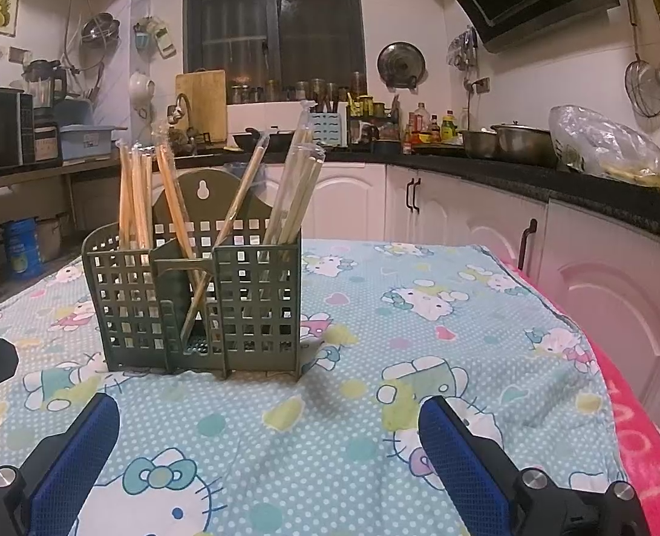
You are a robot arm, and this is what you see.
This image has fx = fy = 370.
In terms of distance from the camera, does the spot at pixel (x=246, y=17) exceed the spot at pixel (x=13, y=48)?
Yes.

Estimate the distance from the camera to the spot at pixel (x=265, y=25). A rough figure will do.
209 cm.

From the camera's viewpoint, is the spot at pixel (x=311, y=97) closer in than the spot at pixel (x=352, y=250)?
No.

Is the gap between the camera and the spot at pixel (x=250, y=467) smaller than 40 cm?
Yes.

How far into the scene is the spot at pixel (x=344, y=437), counting from the camera? A rough figure will do.
23 cm.

